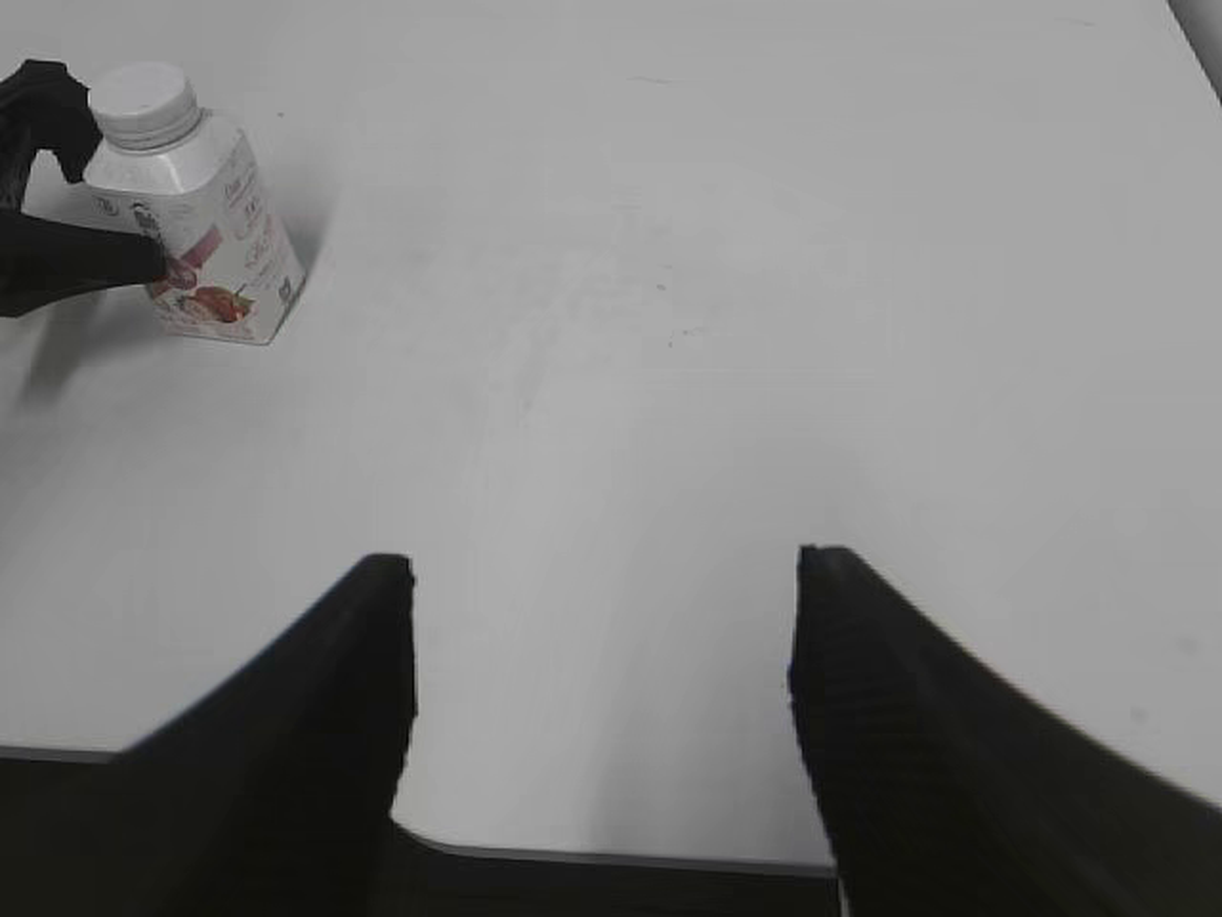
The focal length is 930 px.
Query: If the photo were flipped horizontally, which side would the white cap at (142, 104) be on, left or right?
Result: right
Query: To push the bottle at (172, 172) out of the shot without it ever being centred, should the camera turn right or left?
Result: right
